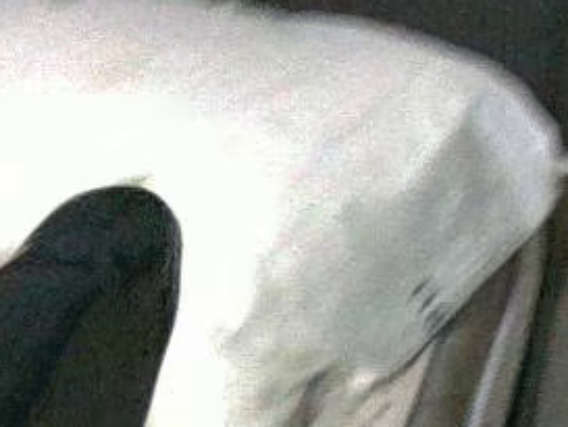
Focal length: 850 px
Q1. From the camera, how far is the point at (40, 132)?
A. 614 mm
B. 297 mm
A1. A

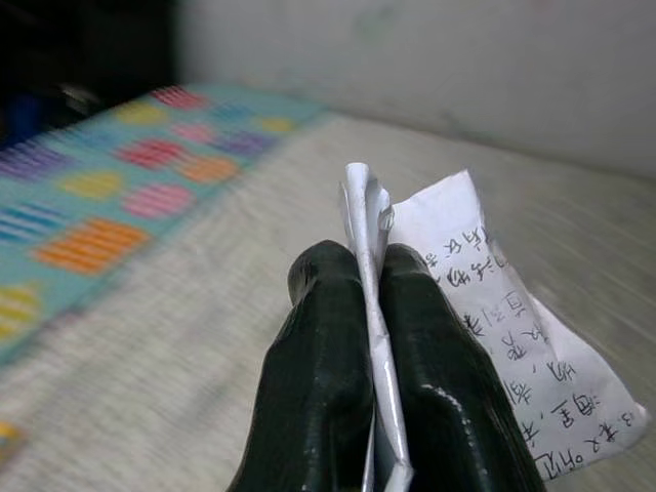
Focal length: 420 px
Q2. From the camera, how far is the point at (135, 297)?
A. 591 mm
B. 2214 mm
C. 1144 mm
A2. A

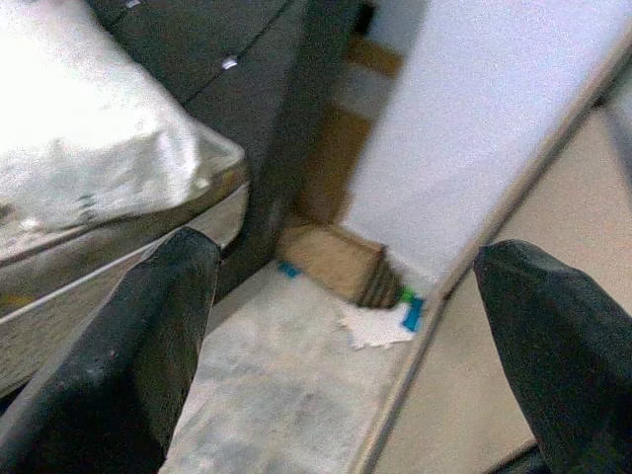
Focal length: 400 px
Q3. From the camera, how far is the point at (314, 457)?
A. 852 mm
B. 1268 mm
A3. A

